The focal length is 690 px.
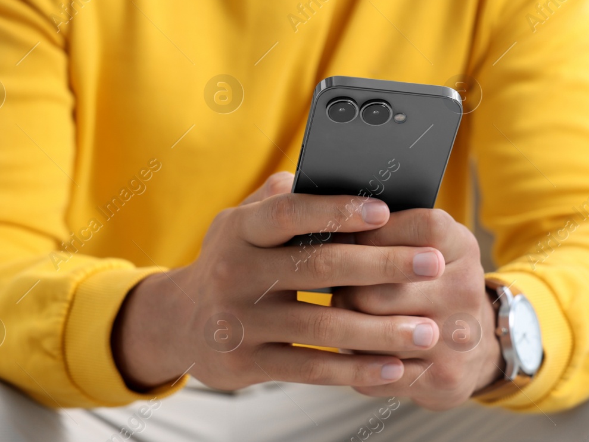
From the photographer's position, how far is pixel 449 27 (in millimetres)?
725

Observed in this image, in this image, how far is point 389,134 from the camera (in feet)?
1.26

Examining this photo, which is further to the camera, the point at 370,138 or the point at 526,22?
the point at 526,22

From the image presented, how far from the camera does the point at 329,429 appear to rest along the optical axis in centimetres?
62

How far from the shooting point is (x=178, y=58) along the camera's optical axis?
70 centimetres

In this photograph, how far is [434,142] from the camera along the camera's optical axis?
15.5 inches

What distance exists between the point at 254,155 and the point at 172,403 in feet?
0.83

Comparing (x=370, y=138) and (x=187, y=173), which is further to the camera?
(x=187, y=173)

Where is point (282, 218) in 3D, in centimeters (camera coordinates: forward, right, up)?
(40, -1, 0)

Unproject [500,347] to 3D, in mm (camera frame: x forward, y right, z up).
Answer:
(504, 154, -94)

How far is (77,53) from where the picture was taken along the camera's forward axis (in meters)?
0.68

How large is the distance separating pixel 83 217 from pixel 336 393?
0.32 metres

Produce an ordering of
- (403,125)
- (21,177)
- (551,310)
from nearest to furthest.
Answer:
(403,125)
(551,310)
(21,177)

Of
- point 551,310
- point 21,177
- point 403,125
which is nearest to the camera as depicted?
point 403,125

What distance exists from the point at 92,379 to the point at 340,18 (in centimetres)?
45

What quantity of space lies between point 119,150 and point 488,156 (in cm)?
38

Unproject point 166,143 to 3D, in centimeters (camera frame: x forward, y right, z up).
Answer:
(69, -13, 8)

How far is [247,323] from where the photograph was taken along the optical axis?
1.46ft

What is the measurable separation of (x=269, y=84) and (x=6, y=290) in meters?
0.32

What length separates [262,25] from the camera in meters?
0.71

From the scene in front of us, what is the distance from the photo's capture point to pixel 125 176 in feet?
2.33

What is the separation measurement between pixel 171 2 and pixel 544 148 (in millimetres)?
402
